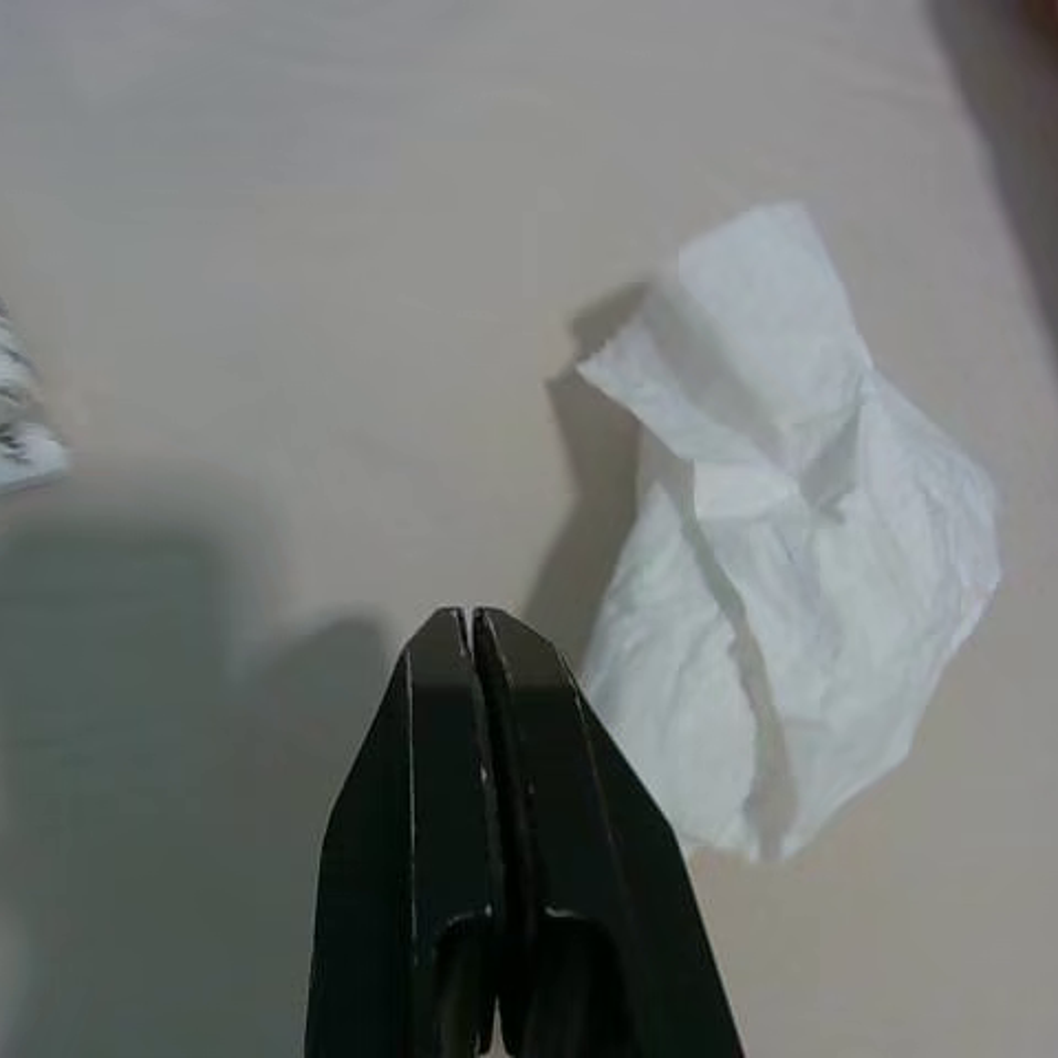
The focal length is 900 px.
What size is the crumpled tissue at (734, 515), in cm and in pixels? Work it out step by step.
Physical span ≈ 8.8 cm
Edges: (613, 338), (903, 760)
Apparent span = √((903 - 613)² + (760 - 338)²) = 512 px
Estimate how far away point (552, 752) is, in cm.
7.5
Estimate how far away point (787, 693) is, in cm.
13.5
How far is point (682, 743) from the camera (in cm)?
13.5
